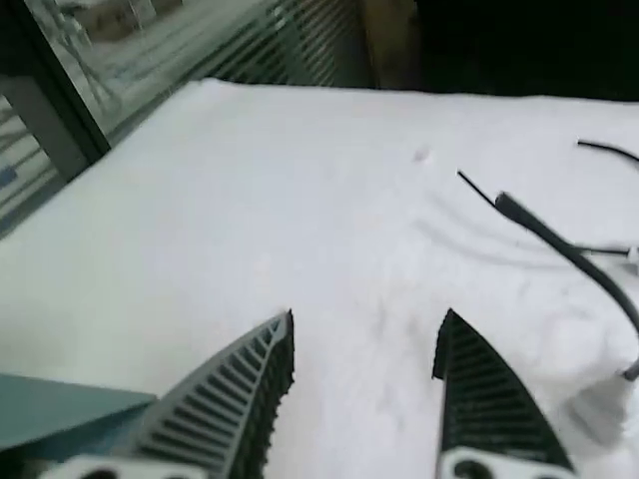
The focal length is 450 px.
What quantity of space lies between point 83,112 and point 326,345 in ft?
1.286

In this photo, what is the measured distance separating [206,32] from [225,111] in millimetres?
203

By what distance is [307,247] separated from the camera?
1.171ft

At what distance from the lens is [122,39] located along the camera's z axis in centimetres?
57.3

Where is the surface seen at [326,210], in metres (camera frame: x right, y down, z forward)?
(0.006, -0.026, 0.385)

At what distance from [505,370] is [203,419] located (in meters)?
0.065

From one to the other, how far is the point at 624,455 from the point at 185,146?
46.7cm

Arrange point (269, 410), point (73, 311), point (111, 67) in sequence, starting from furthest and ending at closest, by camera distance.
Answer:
1. point (111, 67)
2. point (73, 311)
3. point (269, 410)

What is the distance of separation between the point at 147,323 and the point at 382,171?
235 mm

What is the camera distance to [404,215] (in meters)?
0.363

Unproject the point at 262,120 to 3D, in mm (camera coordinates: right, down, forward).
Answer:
(-66, -138, 518)

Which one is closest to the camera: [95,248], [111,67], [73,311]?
[73,311]

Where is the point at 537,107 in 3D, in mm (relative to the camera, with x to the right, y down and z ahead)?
(208, -128, 434)

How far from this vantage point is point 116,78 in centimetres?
56.6

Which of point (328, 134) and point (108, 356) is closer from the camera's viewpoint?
point (108, 356)

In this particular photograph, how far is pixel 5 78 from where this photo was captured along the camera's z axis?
44.2 cm

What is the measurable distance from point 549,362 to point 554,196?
0.145m

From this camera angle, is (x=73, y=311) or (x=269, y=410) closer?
(x=269, y=410)

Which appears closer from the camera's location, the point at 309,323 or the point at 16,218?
the point at 309,323

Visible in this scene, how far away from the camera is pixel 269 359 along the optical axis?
107 millimetres

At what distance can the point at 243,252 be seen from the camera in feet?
1.203

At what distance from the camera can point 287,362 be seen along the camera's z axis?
118mm

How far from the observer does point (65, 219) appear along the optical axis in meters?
0.446
